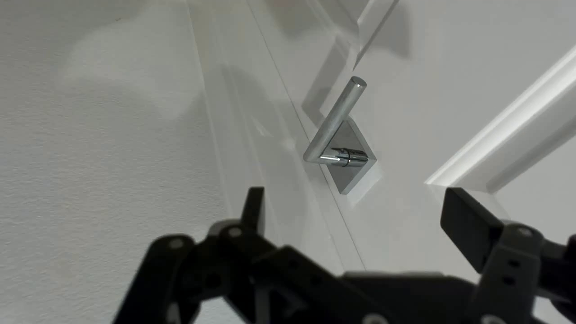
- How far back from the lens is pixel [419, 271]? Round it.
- 13 inches or so.
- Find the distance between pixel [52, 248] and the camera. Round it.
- About 16 inches.
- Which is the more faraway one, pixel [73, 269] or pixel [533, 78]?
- Farther: pixel [73, 269]
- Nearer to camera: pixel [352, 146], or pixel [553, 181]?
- Pixel [553, 181], it seems.
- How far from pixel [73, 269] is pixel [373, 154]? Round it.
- My estimate is 15 inches.
